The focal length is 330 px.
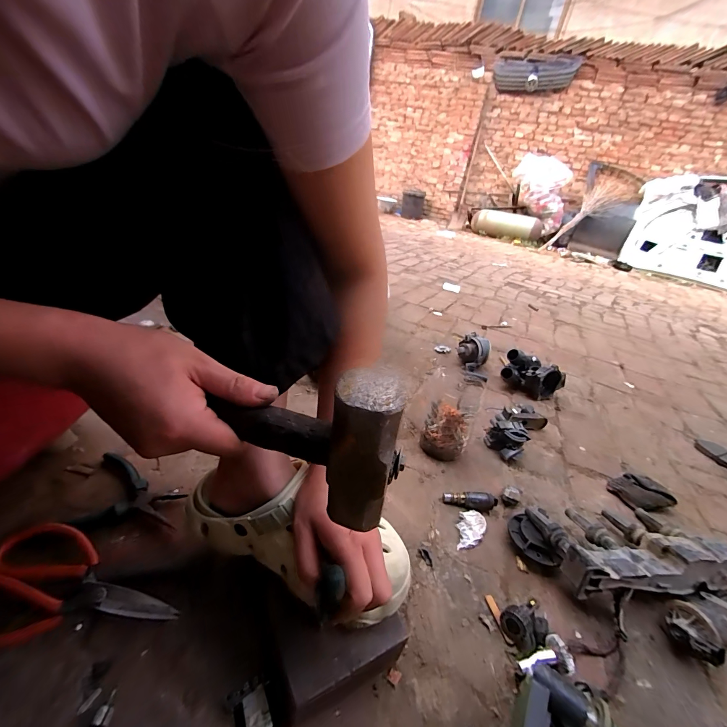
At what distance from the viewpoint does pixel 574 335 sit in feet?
5.183

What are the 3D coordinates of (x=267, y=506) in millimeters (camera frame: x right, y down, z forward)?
(-94, 140, 326)

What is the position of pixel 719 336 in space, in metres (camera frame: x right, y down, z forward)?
(2.139, -0.165, 2.012)

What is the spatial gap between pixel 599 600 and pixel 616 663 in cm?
7.9

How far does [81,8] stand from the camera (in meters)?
0.146

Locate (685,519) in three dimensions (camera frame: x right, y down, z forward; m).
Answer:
(0.589, 0.286, 0.613)

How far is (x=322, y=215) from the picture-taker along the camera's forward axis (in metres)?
0.294

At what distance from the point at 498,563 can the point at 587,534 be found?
0.153 metres

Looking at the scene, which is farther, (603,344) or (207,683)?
(603,344)

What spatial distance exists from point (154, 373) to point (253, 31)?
19.8 centimetres

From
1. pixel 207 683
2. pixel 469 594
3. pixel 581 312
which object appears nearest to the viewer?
pixel 207 683

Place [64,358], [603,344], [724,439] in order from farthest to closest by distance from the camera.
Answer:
[603,344] → [724,439] → [64,358]

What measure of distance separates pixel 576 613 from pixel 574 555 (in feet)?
0.261

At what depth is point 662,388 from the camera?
3.765 feet

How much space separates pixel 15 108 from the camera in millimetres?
171

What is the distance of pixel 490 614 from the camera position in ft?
1.368

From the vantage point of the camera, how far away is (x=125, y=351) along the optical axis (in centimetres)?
20.8

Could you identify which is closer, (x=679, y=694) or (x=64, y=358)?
(x=64, y=358)

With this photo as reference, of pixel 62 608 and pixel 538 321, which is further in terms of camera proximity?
pixel 538 321

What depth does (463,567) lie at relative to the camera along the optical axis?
0.468m

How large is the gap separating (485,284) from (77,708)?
244.7 cm

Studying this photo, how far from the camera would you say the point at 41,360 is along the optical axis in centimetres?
20.1

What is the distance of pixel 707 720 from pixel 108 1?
2.479 ft
